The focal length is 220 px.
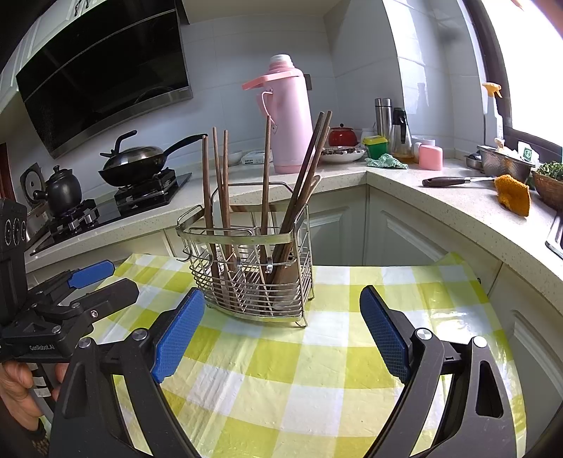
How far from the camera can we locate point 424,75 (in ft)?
1.76

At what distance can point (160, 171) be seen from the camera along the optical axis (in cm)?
72.2

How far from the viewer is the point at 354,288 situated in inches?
12.63

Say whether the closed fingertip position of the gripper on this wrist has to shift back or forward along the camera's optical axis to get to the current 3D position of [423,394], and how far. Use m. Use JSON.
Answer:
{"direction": "back", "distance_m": 0.089}

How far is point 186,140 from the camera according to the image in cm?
60.2

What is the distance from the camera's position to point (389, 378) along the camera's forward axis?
18.0 centimetres

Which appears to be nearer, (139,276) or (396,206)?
(139,276)

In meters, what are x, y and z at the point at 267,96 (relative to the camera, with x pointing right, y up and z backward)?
(-0.043, 0.373, -0.512)

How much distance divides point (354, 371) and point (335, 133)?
940mm

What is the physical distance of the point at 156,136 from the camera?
2.864 feet

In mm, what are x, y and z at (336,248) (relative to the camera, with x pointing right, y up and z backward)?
(174, -51, -687)

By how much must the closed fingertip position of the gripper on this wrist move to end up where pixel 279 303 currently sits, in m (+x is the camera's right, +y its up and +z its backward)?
(-0.006, -0.055, -0.141)

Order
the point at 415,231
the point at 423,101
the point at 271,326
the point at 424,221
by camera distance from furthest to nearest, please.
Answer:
the point at 423,101
the point at 415,231
the point at 424,221
the point at 271,326

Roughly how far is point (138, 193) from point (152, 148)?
0.584 feet

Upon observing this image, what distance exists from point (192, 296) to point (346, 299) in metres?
0.26

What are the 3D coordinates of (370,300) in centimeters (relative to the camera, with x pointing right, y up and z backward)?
(4.3, -3.3, -9.7)

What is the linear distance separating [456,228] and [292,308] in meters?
0.32

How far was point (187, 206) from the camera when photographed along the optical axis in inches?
19.22

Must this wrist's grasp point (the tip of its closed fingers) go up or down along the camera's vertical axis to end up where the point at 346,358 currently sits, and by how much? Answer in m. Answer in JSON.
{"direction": "down", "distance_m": 0.112}

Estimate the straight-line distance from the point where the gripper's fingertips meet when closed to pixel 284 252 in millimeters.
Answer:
128

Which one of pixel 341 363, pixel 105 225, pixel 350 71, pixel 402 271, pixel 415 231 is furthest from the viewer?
pixel 350 71

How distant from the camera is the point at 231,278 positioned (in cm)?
25.8

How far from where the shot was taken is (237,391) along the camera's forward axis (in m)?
0.19

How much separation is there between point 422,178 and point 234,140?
0.86 meters

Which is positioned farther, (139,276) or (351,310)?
(139,276)

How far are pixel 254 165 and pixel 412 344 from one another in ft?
2.79

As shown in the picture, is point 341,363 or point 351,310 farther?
point 351,310
